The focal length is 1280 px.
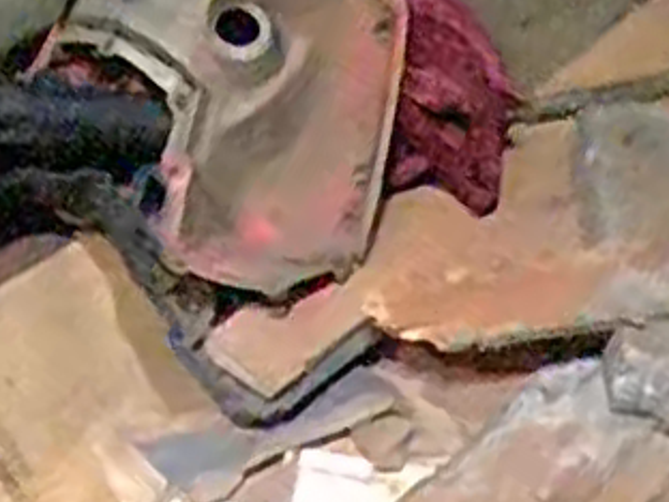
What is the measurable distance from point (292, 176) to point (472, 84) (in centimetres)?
16.1

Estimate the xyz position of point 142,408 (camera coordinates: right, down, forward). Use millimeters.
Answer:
(-139, 114, 921)

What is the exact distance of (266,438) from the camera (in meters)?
0.90

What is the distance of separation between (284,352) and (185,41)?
0.24 meters

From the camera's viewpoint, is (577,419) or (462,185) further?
(462,185)

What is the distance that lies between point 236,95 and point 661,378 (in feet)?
1.20

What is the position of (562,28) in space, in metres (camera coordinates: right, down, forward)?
(0.208, -0.203, 1.167)

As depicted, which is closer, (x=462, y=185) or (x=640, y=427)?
(x=640, y=427)

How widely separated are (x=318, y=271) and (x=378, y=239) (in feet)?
0.17

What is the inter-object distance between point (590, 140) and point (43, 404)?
47.7 cm

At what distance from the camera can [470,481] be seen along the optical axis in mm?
858

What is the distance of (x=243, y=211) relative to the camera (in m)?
0.97

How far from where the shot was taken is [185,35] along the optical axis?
0.94 meters

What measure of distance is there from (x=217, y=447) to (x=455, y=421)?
167 millimetres

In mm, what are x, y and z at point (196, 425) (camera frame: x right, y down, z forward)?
(-99, 125, 914)

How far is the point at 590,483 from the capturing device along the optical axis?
0.87 metres

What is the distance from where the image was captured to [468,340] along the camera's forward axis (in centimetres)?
84.8

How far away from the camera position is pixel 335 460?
0.87 meters

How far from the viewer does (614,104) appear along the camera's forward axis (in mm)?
1053

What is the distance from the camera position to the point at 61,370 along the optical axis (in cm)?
91.6
